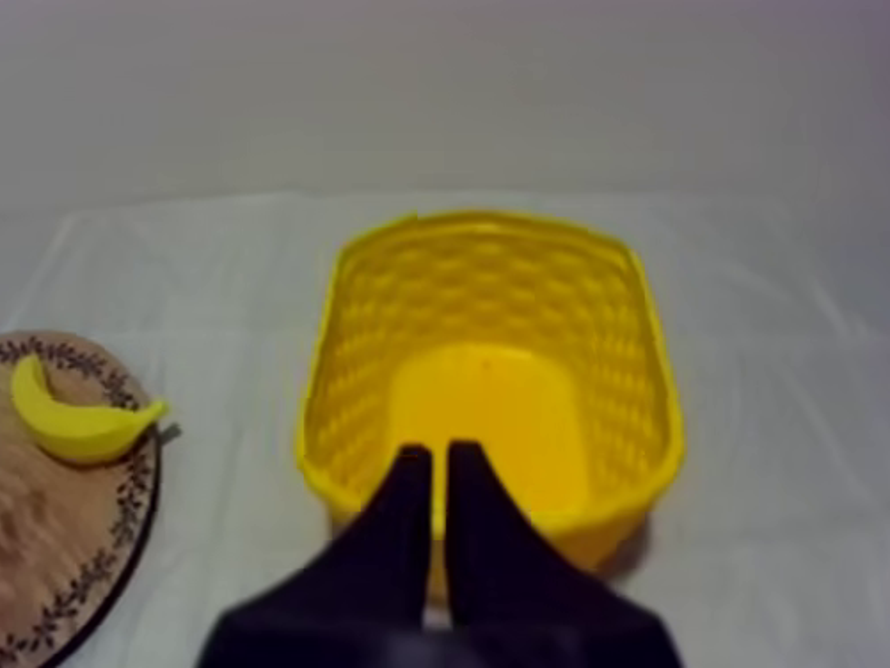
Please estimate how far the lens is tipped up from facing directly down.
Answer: Approximately 45 degrees.
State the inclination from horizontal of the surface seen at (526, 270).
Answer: Approximately 82 degrees.
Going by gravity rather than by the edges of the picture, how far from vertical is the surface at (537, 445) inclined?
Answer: Approximately 89 degrees.
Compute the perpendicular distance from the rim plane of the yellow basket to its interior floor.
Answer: Approximately 10.4 centimetres.
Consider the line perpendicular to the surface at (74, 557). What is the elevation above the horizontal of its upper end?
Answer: Approximately 82 degrees.
